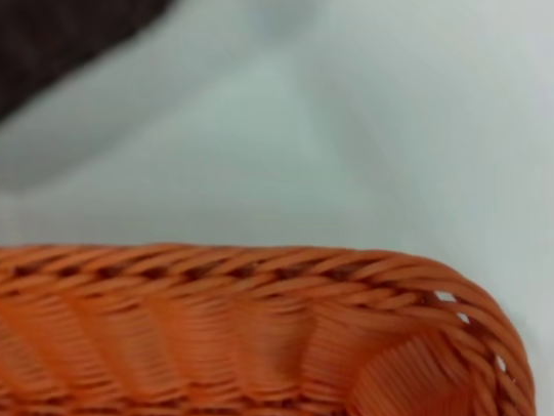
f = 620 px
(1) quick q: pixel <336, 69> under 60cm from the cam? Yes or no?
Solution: Yes
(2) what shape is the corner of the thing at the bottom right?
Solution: it's rounded.
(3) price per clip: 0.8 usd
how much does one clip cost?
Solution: 0.8 usd
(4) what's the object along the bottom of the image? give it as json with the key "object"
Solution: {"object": "woven basket"}
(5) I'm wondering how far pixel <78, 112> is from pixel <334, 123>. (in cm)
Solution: 12.9
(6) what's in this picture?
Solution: part of an orange woven basket sits on a pale, blurry surface, with something dark poking in at the top left corner.
